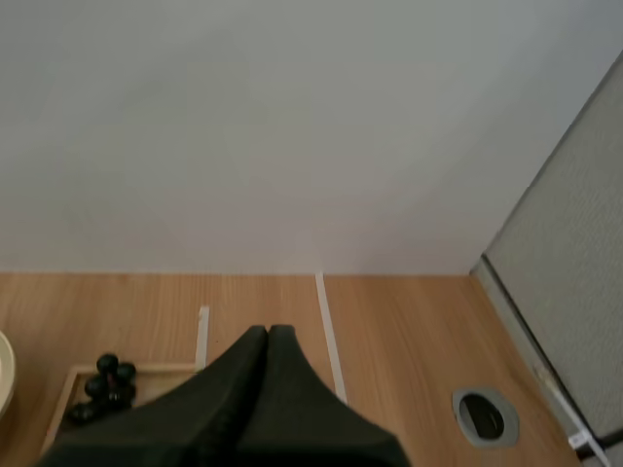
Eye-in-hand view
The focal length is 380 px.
Input: Does pixel <510, 316> appear closer to the camera than pixel <367, 174> in this picture? (Y/N)
Output: N
Input: How far from pixel <317, 210> is pixel <510, 316>?
Output: 33.3cm
Input: I need to know: is pixel <560, 261> nearer the camera than pixel <504, 327> is? (Y/N)
Output: Y
Input: So how far away from us is pixel <317, 210> in this picture?
Output: 49.0cm
Input: Checking: how far is pixel <504, 327> from pixel <560, 261>?
Output: 14.2cm
Input: Report the point-to-point distance between pixel <31, 176> and pixel <367, 174>.
Output: 37.2cm
Input: How far into the scene is pixel <386, 180>, counting from the camera?
Output: 46.9cm
